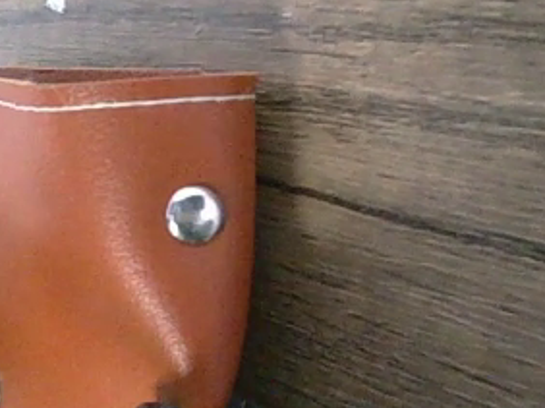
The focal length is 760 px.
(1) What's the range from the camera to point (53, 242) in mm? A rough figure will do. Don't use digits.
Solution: ninety-seven millimetres
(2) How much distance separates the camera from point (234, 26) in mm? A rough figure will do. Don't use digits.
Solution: ninety-eight millimetres
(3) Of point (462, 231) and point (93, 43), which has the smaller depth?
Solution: point (462, 231)
